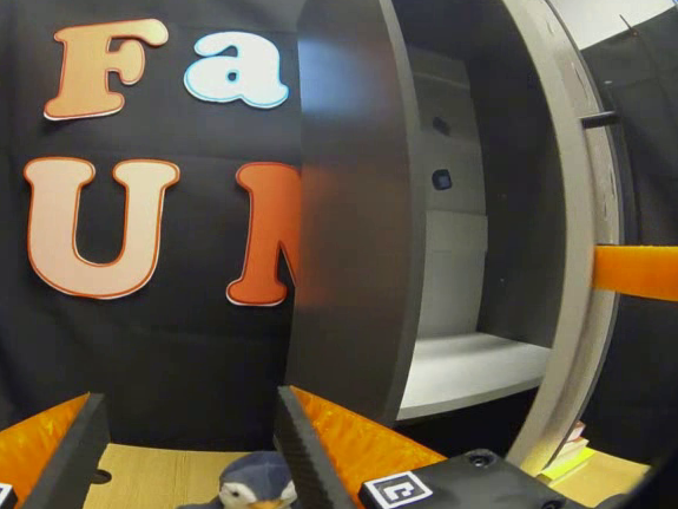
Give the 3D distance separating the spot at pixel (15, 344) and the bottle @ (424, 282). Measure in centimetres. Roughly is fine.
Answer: bottle not found
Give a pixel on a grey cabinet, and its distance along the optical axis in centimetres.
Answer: (353, 186), 42 centimeters
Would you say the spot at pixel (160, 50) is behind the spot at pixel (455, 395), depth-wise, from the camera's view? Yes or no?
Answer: yes
